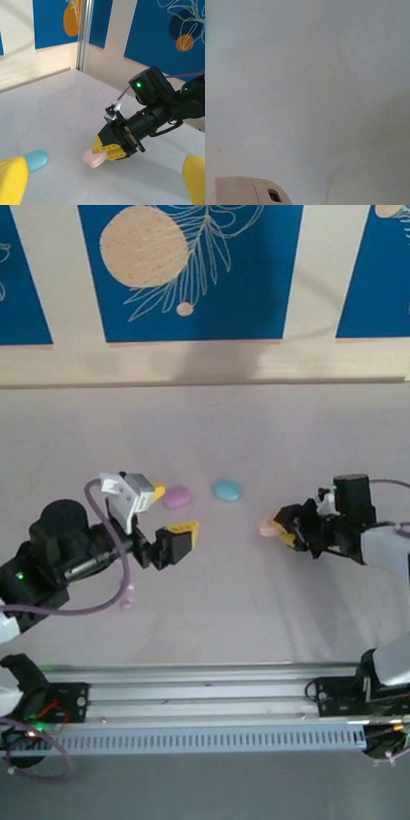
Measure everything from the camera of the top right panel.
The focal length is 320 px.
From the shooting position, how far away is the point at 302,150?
14.6cm

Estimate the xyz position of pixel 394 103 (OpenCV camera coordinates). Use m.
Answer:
(0.026, 0.000, 0.106)

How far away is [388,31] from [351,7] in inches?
0.59

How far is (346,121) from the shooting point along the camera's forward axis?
0.402ft

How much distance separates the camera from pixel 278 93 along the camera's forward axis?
0.481 ft

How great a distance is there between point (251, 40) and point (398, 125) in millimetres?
77

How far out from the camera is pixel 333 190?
0.455ft

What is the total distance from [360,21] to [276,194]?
59 millimetres

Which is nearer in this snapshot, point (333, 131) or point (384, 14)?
point (384, 14)

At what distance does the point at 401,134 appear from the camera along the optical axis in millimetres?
108

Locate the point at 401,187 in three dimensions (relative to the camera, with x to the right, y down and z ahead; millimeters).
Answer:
(31, 29, 113)

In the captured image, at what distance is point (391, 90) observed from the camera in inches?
4.17

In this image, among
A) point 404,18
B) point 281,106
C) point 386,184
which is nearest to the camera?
point 404,18

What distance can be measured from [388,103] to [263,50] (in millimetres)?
63

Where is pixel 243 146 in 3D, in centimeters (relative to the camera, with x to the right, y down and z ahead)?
(-3.7, 2.5, 18.4)

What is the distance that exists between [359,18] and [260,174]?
0.350ft

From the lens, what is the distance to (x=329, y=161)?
13.5cm

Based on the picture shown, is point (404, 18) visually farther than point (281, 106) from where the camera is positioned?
No

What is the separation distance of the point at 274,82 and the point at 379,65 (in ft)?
0.177

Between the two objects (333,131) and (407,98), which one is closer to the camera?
(407,98)

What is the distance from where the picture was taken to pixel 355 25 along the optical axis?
0.357 feet

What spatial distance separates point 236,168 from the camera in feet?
0.656

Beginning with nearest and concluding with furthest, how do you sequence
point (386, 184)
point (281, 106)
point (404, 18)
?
point (404, 18) < point (386, 184) < point (281, 106)
